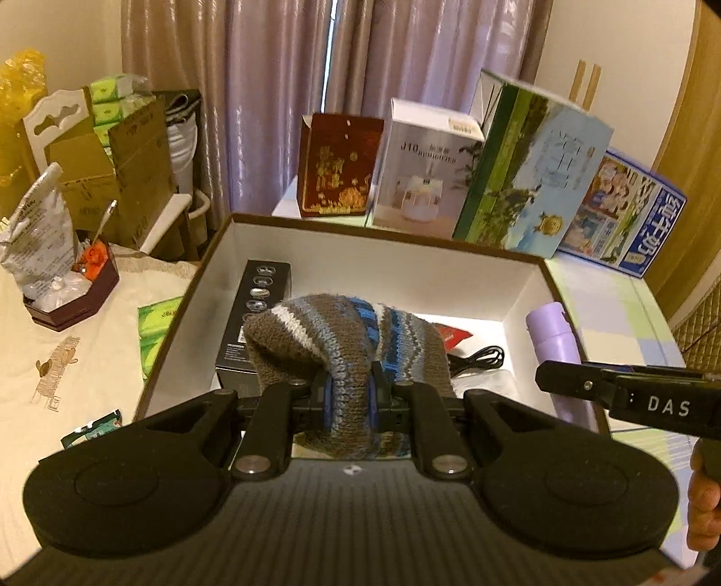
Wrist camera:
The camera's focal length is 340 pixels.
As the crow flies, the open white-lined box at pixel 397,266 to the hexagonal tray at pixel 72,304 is 75.2 cm.
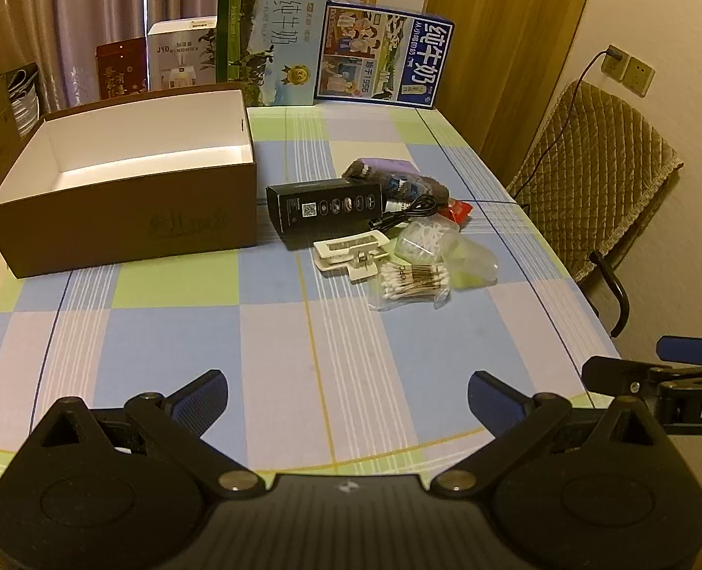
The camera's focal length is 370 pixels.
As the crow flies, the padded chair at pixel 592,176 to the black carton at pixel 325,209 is 78.8 cm.
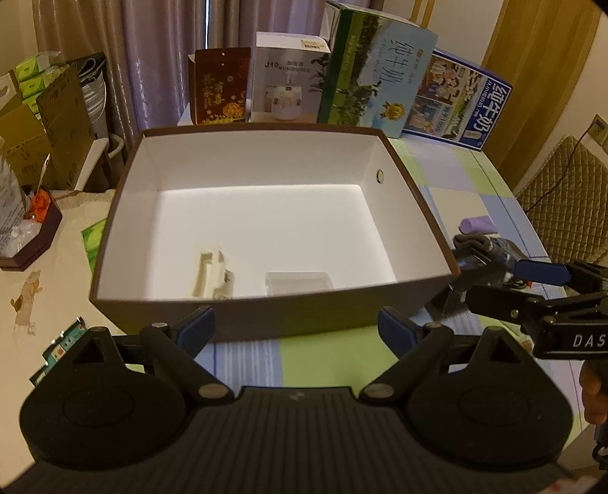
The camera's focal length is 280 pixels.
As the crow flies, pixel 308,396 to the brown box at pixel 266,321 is 19.6 cm.
